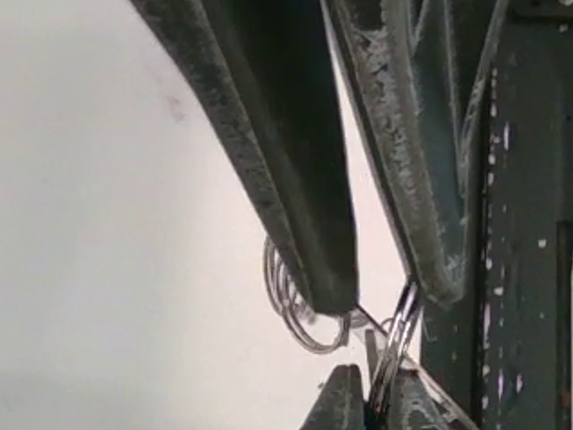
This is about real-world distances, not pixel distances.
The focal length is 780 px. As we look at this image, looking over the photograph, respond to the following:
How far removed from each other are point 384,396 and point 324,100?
0.05 meters

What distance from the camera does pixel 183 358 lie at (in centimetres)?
44.9

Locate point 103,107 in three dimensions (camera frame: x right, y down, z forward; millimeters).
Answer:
(-115, -68, 527)

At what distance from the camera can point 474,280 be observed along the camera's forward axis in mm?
443

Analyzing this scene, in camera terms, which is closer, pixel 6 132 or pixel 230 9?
pixel 230 9

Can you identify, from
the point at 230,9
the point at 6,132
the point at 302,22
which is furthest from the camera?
the point at 6,132

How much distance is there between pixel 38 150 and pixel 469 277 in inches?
11.17

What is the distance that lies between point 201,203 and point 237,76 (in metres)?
0.38

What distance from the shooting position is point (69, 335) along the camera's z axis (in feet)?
1.53

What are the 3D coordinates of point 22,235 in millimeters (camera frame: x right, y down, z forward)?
(-159, 14, 500)

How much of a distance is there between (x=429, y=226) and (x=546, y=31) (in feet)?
1.40

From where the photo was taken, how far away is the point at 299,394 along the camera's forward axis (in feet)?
1.41

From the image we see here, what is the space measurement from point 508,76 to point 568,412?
0.692ft

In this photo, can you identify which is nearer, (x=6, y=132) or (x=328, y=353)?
(x=328, y=353)

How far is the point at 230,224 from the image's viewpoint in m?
0.48

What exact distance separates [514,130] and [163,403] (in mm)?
262

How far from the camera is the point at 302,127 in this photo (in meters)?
0.12

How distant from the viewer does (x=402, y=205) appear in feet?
0.35

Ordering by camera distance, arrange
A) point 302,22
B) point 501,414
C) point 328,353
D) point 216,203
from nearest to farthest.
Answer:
point 302,22 → point 501,414 → point 328,353 → point 216,203

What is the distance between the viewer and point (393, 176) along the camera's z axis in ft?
0.35

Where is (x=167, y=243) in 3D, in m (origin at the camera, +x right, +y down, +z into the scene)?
(-0.070, 0.018, 0.481)

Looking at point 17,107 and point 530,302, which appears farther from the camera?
point 17,107

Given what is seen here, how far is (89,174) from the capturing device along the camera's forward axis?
0.51m
